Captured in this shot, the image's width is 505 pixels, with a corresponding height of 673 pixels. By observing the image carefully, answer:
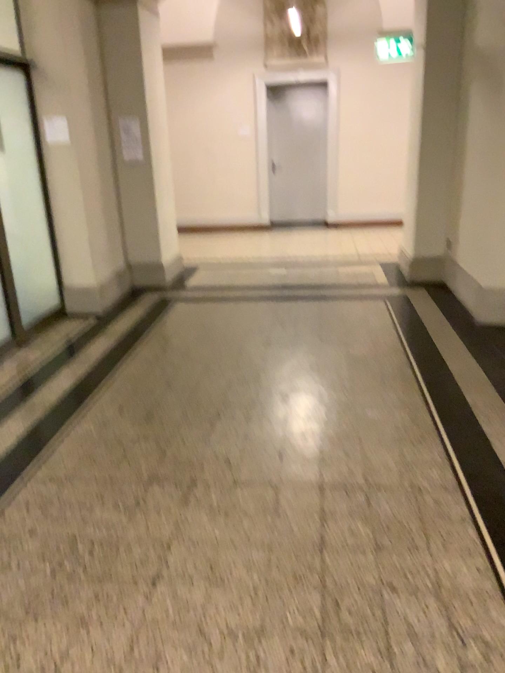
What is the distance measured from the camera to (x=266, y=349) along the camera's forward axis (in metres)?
4.47

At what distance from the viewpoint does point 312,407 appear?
3434 mm

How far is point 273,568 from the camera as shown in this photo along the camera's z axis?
213cm

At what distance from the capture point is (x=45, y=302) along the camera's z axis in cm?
486

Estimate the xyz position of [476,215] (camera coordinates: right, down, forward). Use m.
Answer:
(1.95, -0.99, 4.88)

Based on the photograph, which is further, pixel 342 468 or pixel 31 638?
pixel 342 468

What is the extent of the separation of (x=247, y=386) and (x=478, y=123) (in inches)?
121

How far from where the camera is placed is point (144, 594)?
2029 mm

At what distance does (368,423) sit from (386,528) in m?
0.94

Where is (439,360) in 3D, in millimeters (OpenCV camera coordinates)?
(1360, 225, 4059)

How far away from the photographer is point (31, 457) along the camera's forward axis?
9.91ft

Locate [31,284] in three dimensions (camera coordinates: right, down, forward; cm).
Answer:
(-182, -37, 465)

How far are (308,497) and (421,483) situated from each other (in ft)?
1.76

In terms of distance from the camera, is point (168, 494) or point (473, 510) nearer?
point (473, 510)

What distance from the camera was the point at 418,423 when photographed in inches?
125

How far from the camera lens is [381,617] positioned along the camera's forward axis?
188 cm

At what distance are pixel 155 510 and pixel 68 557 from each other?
417mm

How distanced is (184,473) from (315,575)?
3.06ft

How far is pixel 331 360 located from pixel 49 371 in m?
2.13

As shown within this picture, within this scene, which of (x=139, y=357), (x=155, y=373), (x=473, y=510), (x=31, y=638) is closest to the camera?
(x=31, y=638)

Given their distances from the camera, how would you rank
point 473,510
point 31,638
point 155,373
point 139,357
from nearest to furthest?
1. point 31,638
2. point 473,510
3. point 155,373
4. point 139,357

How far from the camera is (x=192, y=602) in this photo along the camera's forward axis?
6.50 feet

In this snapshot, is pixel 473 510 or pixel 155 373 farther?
pixel 155 373
